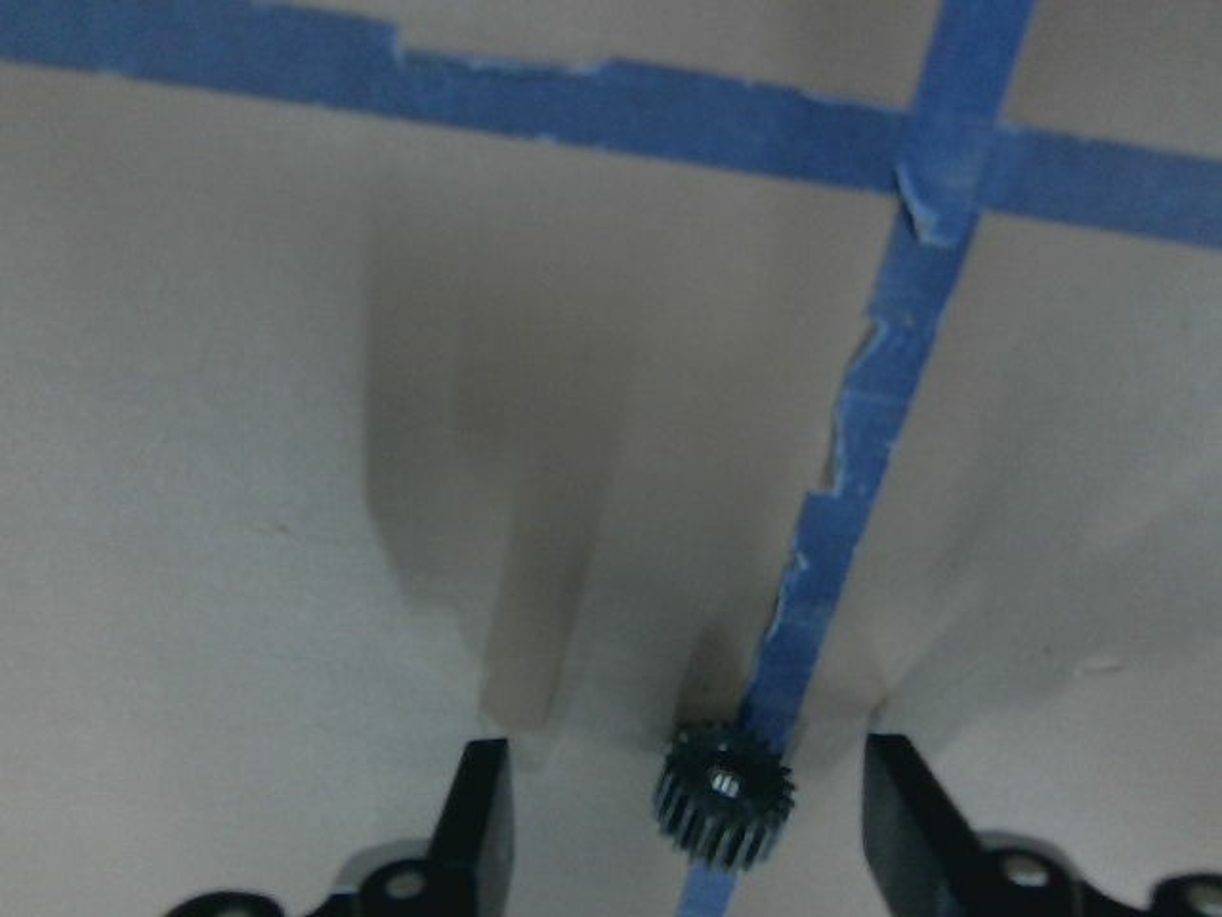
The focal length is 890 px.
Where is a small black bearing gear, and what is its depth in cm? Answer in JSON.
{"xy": [722, 801], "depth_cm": 13.8}
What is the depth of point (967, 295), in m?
0.11
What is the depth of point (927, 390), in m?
0.12
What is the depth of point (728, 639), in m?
0.14
